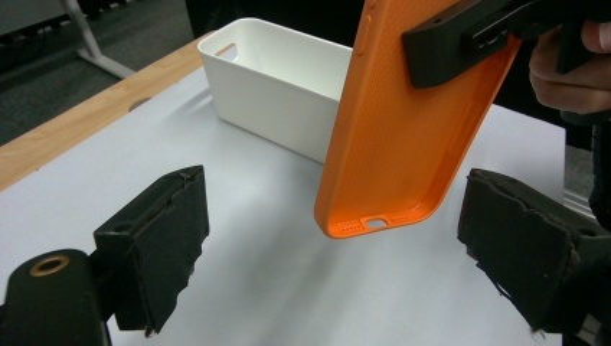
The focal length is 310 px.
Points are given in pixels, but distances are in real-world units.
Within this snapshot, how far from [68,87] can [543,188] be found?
182.5 cm

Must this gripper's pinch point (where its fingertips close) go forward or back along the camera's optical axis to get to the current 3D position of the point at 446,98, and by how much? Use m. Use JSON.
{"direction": "forward", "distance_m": 0.025}

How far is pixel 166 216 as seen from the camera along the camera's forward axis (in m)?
0.07

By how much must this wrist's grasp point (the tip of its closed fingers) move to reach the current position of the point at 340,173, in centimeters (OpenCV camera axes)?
(0.4, -0.6, 1.3)

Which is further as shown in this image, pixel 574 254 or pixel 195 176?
pixel 195 176

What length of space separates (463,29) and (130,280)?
123 millimetres

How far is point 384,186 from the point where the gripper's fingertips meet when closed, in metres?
0.05

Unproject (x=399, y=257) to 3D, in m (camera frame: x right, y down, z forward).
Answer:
(0.087, 0.076, 0.282)

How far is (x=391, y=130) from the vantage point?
0.13m

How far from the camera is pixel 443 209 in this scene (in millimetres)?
321

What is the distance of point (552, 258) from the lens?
6.3cm

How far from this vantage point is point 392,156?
143mm

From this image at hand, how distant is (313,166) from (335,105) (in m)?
0.09

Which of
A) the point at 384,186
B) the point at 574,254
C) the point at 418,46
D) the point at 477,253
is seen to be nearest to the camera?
the point at 574,254

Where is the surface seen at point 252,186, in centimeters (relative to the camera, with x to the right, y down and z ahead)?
(-5.3, 1.4, 32.6)

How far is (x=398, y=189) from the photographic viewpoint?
159 millimetres

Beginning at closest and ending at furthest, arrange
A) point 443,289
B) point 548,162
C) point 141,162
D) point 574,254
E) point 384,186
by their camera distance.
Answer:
point 574,254 < point 384,186 < point 443,289 < point 141,162 < point 548,162

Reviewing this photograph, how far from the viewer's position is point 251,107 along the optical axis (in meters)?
0.34

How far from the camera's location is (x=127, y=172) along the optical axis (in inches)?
12.98

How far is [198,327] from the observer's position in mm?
234

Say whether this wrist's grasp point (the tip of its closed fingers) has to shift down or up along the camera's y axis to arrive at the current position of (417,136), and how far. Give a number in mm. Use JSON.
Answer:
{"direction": "up", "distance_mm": 23}

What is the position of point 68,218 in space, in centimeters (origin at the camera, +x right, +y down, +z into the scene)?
(-22.1, 4.3, 29.0)

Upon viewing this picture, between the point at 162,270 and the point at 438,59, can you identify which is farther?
the point at 438,59

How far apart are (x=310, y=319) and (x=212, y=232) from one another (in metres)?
0.12

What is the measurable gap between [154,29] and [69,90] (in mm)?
664

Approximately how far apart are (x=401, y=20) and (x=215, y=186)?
0.851 feet

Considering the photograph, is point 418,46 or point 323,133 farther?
point 323,133
